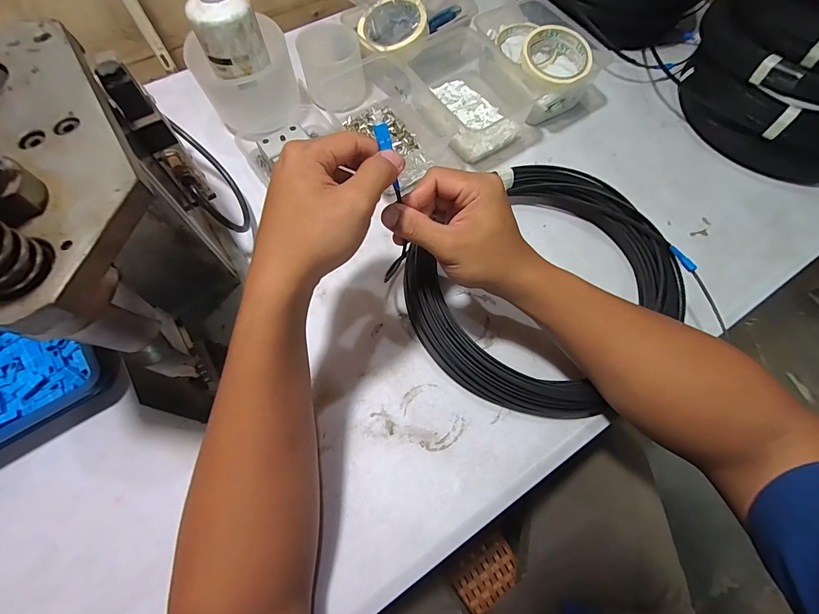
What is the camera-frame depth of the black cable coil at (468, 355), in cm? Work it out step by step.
Opposite edges: (404, 292), (685, 292)
Real size across the view ≈ 30.3 cm
Apparent size = 685 − 404 = 281 px
Focal length ≈ 360 px
Distance from the camera = focal length × real size ÷ apparent size = 360 × 30.3 ÷ 281 = 38.8 cm
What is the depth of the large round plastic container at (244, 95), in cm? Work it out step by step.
Opposite edges: (256, 12), (289, 124)
Real size across the view ≈ 15.5 cm
Apparent size = √((289 − 256)² + (124 − 12)²) = 117 px
Distance from the camera = focal length × real size ÷ apparent size = 360 × 15.5 ÷ 117 = 47.7 cm
